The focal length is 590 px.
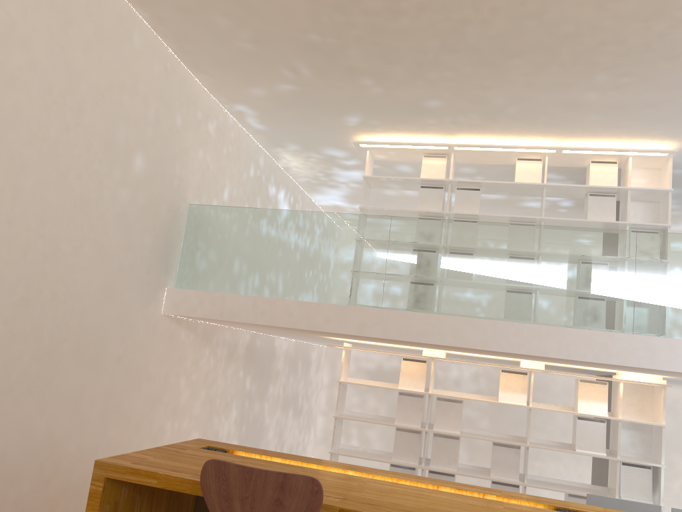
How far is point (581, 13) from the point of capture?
3735 millimetres

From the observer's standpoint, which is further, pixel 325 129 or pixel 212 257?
pixel 325 129

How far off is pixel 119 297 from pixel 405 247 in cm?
221

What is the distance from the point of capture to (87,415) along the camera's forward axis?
13.5ft

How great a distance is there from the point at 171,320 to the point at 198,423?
1.25 m

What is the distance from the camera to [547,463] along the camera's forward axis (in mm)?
8902

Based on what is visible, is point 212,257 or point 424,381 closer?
point 212,257

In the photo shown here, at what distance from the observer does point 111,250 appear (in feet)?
13.9

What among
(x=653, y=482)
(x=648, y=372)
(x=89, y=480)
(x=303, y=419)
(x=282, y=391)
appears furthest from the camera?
(x=303, y=419)

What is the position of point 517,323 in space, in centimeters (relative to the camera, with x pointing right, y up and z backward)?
(128, -49, -428)

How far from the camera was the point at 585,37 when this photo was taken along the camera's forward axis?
3956 millimetres

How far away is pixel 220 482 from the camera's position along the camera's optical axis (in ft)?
5.82

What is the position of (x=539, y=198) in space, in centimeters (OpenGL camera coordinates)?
(246, 71, -732)

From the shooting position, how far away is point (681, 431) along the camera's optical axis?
8575 millimetres

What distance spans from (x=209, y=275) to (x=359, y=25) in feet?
7.74

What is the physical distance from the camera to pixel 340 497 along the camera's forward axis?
191 centimetres

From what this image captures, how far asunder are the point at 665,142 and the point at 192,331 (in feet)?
15.2

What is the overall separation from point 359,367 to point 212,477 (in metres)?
8.18

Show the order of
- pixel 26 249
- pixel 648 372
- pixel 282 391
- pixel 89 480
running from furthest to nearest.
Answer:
pixel 282 391
pixel 648 372
pixel 89 480
pixel 26 249

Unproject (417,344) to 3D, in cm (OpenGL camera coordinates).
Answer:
(61, -71, -475)

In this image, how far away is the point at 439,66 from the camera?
451 cm

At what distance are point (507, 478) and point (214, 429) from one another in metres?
2.93
